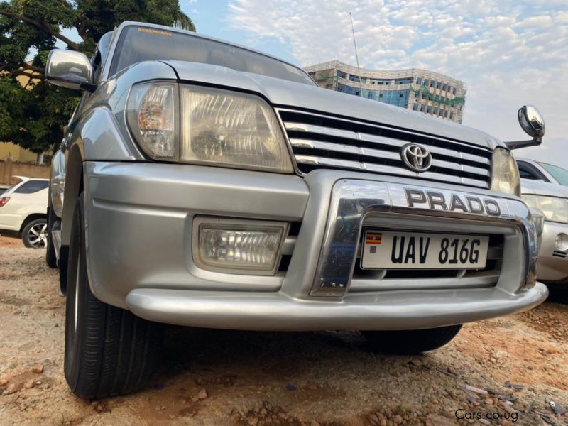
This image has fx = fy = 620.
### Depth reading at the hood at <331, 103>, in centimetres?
Around 224 cm.

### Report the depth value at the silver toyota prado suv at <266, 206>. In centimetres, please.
Around 194 cm.

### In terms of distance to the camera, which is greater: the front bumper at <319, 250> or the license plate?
The license plate.

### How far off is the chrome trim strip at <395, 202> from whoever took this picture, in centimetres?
Around 205 cm.

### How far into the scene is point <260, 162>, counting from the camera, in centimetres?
Around 206 cm.

